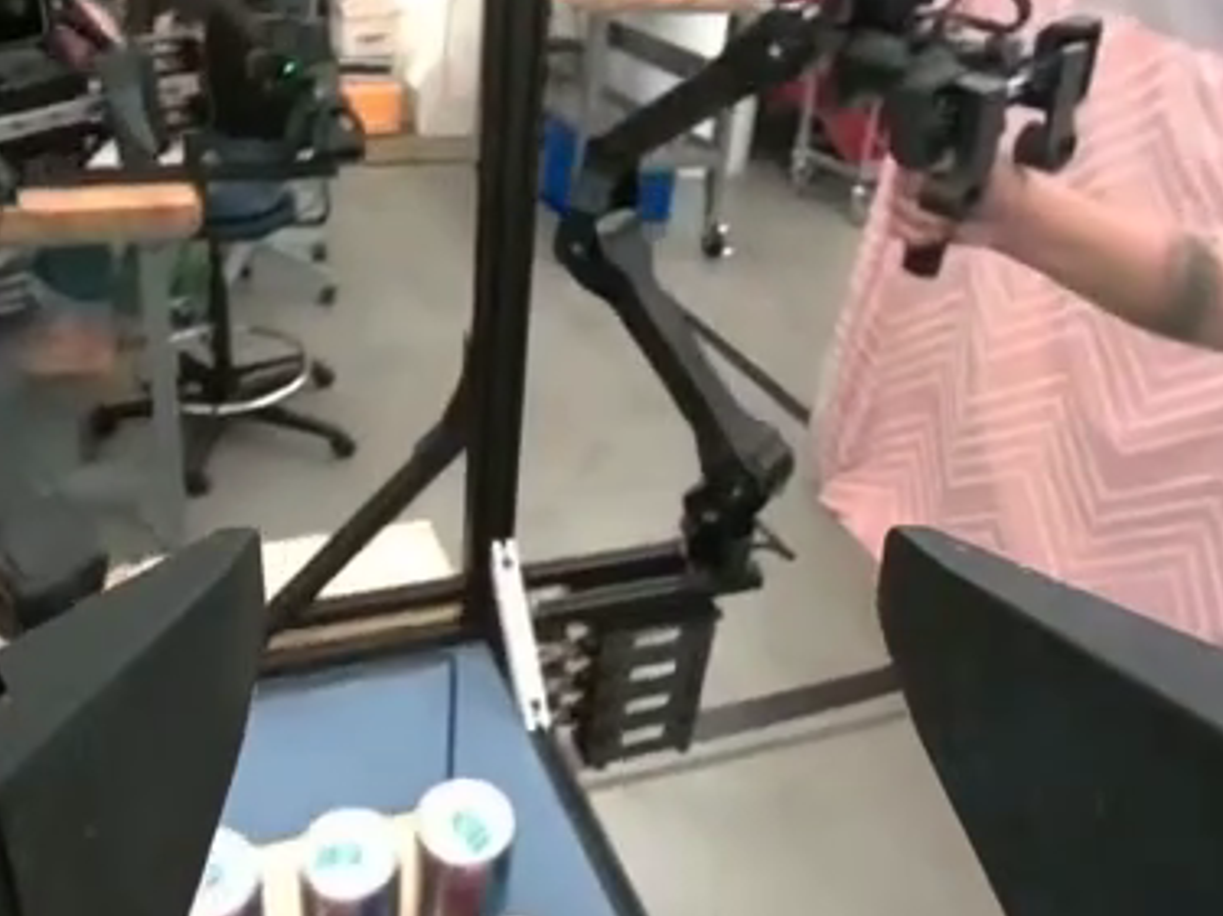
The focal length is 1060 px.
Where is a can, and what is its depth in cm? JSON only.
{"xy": [461, 810], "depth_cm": 58.7}
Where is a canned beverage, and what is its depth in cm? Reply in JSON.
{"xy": [347, 849], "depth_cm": 55.2}
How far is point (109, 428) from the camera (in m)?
2.46
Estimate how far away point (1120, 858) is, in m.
0.07
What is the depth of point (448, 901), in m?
0.56
